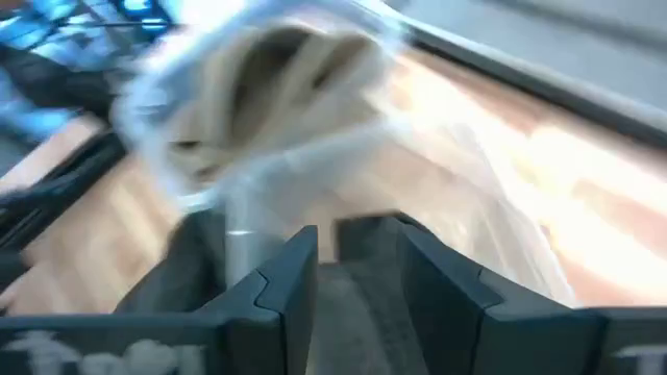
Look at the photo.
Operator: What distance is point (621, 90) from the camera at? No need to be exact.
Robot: about 0.36 metres
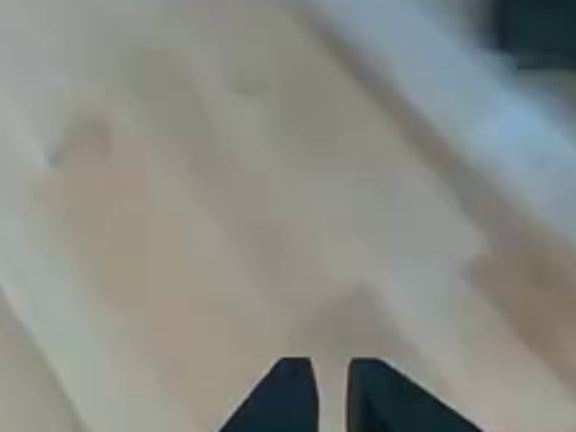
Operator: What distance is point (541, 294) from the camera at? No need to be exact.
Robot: about 0.28 metres
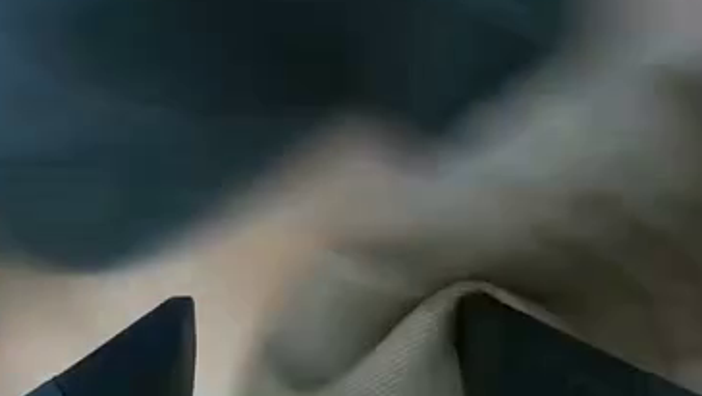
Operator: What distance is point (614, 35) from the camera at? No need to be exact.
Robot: about 0.12 metres
